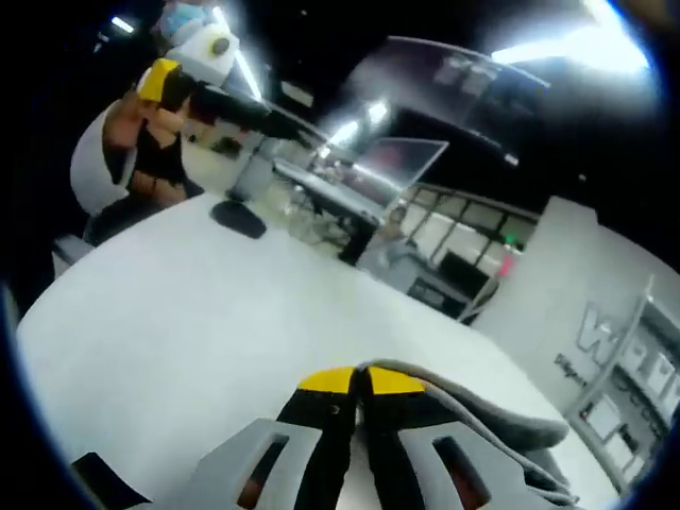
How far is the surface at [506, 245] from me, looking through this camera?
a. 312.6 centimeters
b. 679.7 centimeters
a. 312.6 centimeters

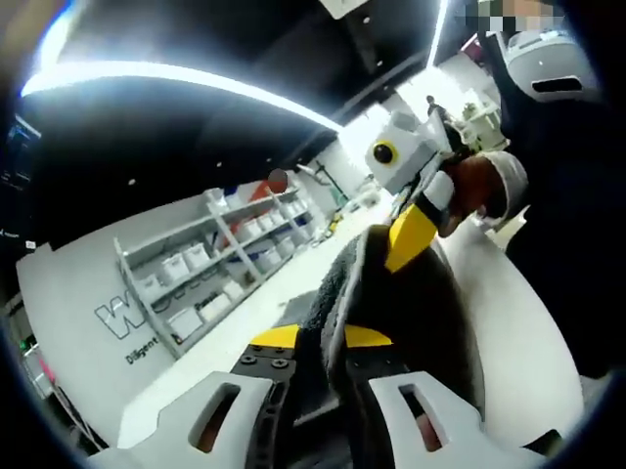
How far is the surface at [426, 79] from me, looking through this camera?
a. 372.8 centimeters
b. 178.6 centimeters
a. 372.8 centimeters

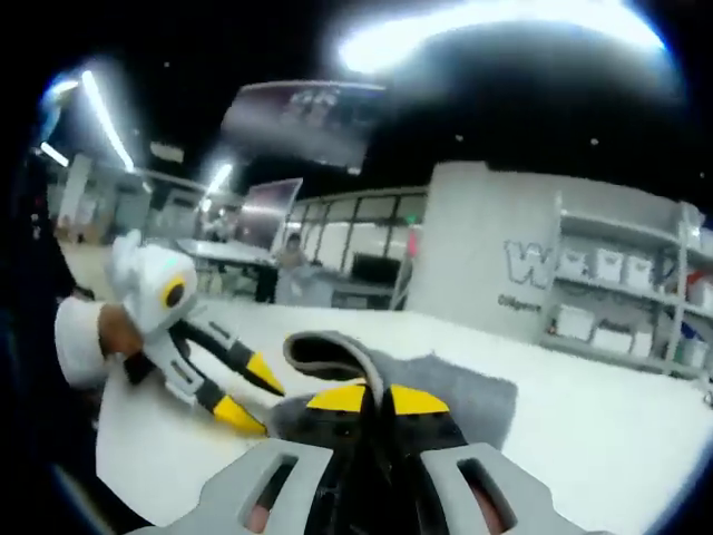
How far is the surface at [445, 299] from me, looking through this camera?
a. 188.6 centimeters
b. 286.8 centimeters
b. 286.8 centimeters

